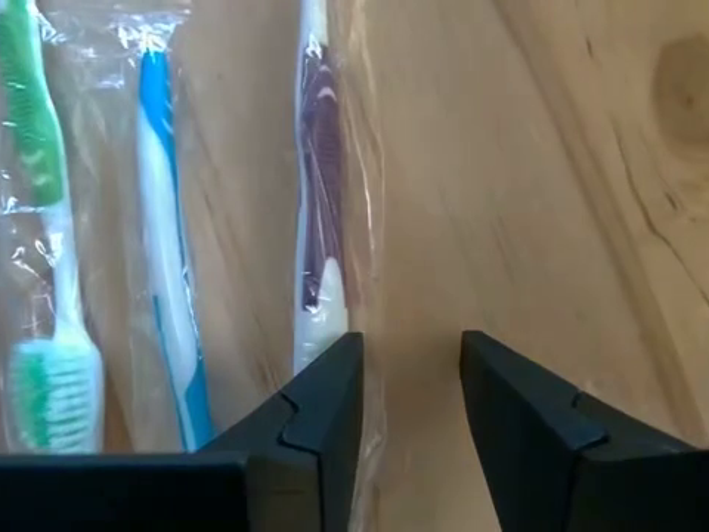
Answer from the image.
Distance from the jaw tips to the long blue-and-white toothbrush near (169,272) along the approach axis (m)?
0.013 m

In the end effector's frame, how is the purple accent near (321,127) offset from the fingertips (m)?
left 0.024 m, then up 0.046 m, then forward 0.024 m

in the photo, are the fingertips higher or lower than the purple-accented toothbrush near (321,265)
lower

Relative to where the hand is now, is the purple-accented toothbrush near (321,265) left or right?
left

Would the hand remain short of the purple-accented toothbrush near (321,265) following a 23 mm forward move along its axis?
nope

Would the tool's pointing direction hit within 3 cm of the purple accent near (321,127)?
nope

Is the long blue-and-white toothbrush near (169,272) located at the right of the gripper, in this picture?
nope

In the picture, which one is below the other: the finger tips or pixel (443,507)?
pixel (443,507)

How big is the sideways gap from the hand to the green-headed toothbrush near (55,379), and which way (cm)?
left 8.6 cm

